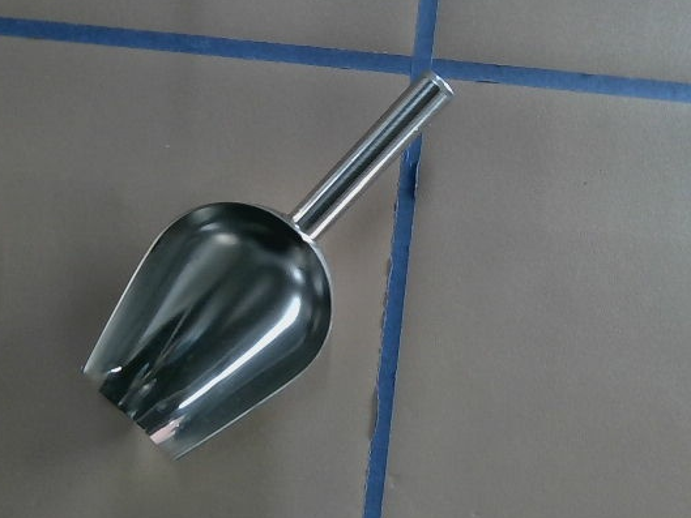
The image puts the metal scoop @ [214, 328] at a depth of 30.5 cm.
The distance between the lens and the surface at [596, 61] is 33.0 cm.
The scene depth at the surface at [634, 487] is 33.6 cm.
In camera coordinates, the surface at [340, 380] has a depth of 33.5 cm.
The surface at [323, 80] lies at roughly 33.1 cm from the camera.
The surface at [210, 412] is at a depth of 31.3 cm.
